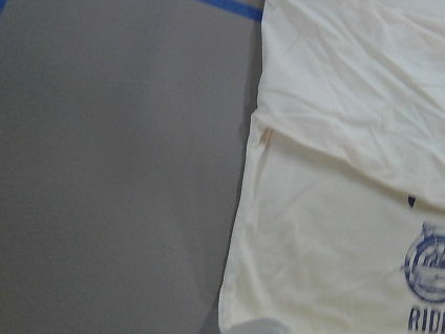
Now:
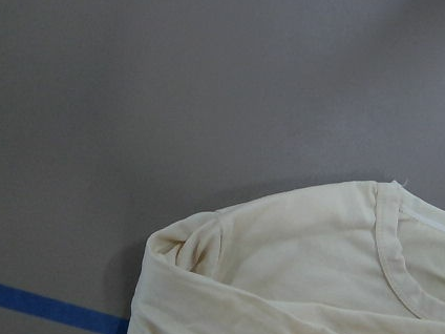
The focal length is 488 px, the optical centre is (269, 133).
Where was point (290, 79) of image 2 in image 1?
out of view
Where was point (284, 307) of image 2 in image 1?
[376, 9]
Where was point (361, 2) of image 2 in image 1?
out of view
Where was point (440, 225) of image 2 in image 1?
out of view
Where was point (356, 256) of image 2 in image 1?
out of view
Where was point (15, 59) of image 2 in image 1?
out of view
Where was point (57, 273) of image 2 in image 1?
out of view
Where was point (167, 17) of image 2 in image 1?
out of view
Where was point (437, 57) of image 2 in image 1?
out of view
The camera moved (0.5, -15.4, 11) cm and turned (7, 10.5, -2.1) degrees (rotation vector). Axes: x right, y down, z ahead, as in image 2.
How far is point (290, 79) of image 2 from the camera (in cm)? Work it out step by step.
Match in image 1: out of view, so can't triangulate
Depth by eye ~ 34.4 cm
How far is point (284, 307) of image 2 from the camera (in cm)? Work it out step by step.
Match in image 1: (376, 9)
Lens distortion: small
Corrected for the turn = (376, 9) rotated by (-7, -10.5, 2.1) degrees = (287, 75)
Shift in y = 75 - 307 = -232 px
Pixels from centre = 75 - 133 = -58 px
Depth = (focal length * move down - pixels from centre * move ahead) / shift = (488 * (-15.4) - (-58) * 11) / (-232) = (-7515.2 - (-638)) / (-232) = -6877.2 / (-232) = 29.6 cm
